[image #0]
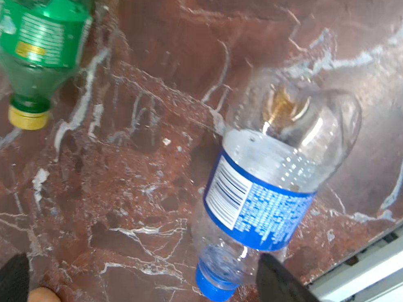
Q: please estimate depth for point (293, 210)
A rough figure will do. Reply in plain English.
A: 6in.
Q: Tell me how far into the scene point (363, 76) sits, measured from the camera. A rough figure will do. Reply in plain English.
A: Roughly 7in.
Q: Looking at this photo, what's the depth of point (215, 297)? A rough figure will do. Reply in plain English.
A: Somewhere near 9in.
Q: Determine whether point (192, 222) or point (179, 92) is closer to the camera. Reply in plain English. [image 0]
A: The nearer one is point (179, 92).
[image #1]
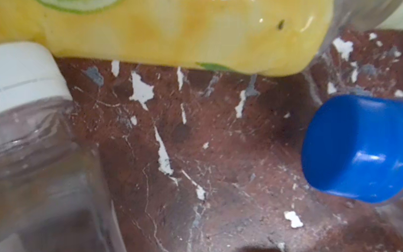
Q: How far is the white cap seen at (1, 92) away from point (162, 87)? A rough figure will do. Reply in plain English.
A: Approximately 3in.
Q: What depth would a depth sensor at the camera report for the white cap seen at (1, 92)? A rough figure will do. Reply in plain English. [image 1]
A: Around 3in.
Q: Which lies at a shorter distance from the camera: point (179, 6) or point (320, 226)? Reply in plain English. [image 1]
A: The closer one is point (179, 6).
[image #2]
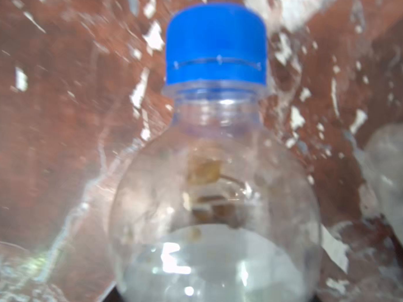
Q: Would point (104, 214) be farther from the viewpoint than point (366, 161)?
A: Yes.
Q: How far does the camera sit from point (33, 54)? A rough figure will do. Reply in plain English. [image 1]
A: It's about 3in away.
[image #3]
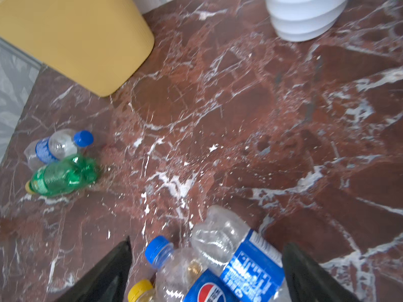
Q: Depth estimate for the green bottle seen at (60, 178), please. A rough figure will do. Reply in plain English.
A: Approximately 12in.
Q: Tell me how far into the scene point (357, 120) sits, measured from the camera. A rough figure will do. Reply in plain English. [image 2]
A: Looks like 4in.
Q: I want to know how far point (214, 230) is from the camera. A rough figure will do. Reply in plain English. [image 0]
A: 7in.
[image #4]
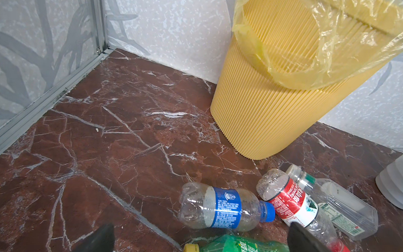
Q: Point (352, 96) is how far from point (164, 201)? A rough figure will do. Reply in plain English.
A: About 25in apart.
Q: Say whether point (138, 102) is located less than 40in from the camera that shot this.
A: Yes.
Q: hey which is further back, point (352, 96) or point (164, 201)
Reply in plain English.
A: Point (352, 96) is the more distant one.
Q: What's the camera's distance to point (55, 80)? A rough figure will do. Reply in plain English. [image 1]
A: Around 4in.
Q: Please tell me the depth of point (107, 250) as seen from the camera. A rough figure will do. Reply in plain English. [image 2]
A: Point (107, 250) sits about 5in away.
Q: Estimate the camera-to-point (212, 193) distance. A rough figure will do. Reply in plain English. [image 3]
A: The camera is 10in from point (212, 193).
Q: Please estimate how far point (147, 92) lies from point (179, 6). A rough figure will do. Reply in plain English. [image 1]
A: Roughly 2in in a straight line.
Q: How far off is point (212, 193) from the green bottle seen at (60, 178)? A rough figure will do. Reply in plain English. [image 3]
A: It's about 11in.
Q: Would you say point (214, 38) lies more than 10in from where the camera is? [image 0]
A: No.
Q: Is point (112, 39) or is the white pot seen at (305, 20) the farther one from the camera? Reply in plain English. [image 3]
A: It would be point (112, 39).
